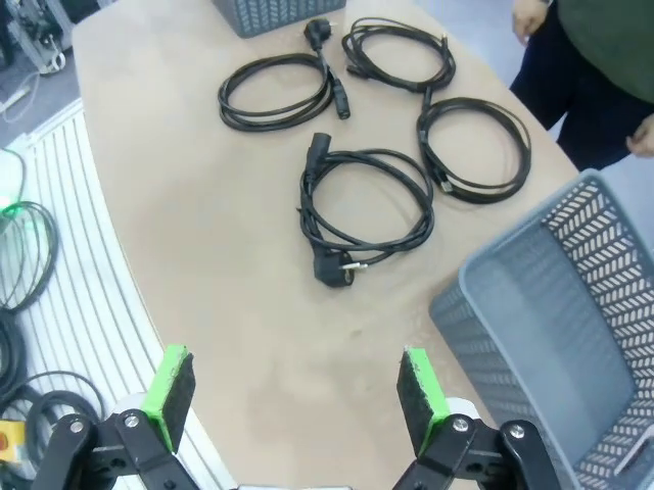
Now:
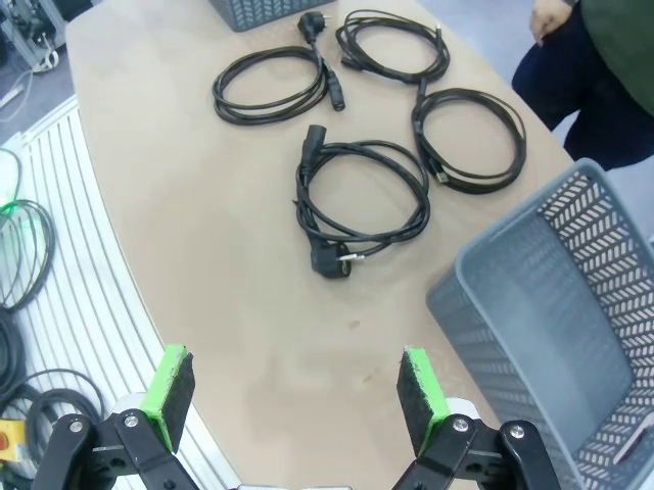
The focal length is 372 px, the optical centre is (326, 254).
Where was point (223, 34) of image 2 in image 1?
[229, 39]
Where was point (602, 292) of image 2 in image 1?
[605, 303]
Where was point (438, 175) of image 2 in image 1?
[443, 184]
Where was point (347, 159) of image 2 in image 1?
[352, 167]
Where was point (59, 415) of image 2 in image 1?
[59, 417]
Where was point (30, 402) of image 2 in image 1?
[30, 403]
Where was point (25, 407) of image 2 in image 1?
[25, 409]
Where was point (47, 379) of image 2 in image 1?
[48, 380]
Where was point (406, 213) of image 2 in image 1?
[410, 223]
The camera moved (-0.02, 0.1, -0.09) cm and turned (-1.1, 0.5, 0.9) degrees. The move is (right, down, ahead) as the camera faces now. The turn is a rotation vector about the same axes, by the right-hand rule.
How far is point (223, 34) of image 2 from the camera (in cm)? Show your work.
Same point in image 1: (229, 39)
Lens distortion: too large to triangulate
Estimated depth ≈ 51.2 cm
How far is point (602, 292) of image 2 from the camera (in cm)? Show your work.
Same point in image 1: (605, 303)
Lens distortion: too large to triangulate
Estimated depth ≈ 37.6 cm
